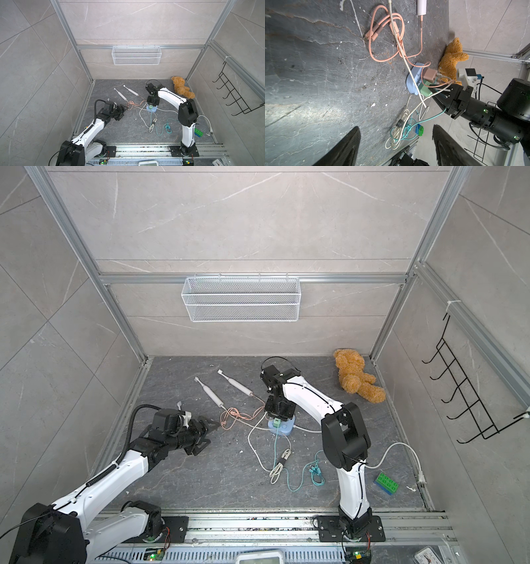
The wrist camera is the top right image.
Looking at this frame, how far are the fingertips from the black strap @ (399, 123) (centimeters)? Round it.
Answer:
approximately 26cm
